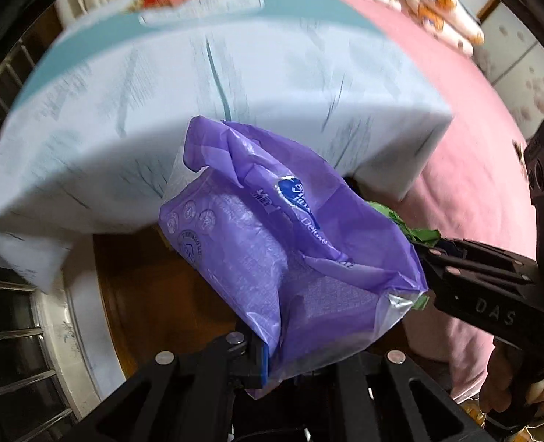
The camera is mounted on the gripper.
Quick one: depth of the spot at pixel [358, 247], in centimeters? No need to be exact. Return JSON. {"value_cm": 8}
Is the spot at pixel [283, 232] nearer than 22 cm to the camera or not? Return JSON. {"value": true}
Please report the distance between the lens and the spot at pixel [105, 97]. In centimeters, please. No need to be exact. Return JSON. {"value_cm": 15}
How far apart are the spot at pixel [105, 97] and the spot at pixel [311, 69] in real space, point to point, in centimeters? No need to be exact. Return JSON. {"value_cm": 20}
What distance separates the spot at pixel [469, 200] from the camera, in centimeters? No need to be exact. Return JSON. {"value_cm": 35}
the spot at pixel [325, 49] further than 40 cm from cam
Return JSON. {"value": false}
